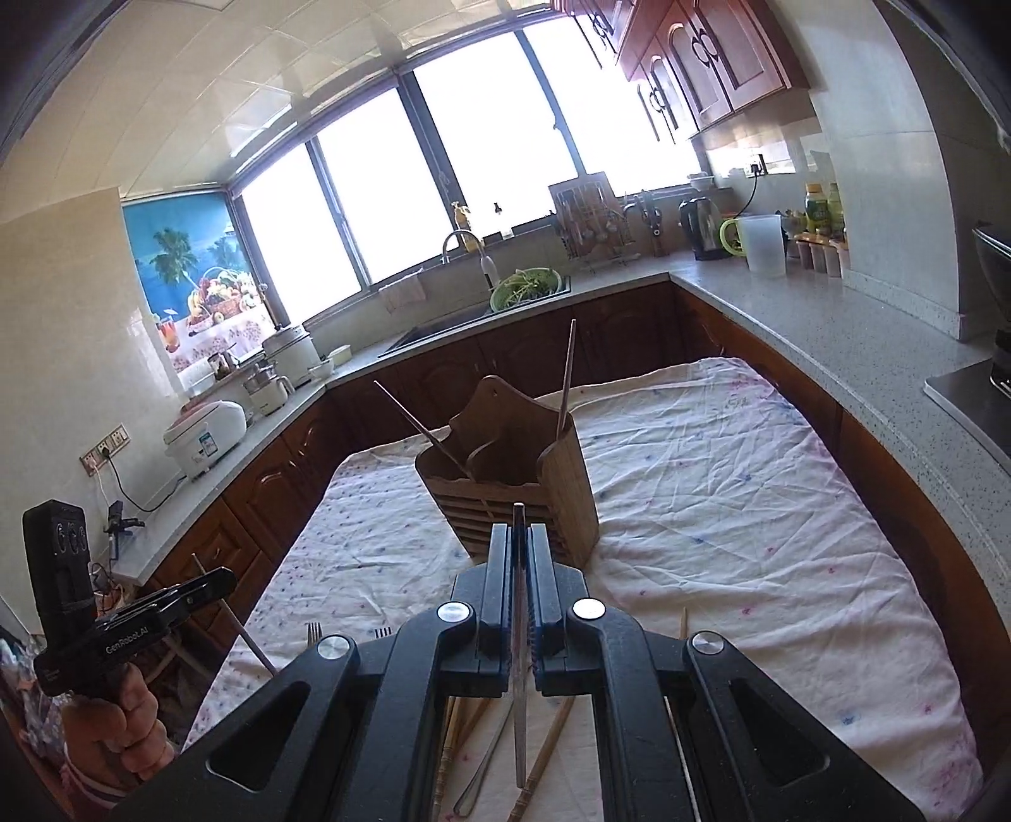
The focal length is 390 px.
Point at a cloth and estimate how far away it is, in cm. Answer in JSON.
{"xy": [728, 512], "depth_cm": 34.6}
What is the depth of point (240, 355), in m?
1.78
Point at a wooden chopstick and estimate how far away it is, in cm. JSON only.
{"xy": [545, 752], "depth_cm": 21.3}
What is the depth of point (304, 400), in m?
1.41
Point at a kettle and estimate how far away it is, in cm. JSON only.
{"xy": [700, 218], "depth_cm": 107.5}
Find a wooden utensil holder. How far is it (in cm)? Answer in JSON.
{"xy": [507, 446], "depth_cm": 37.0}
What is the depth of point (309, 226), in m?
1.86
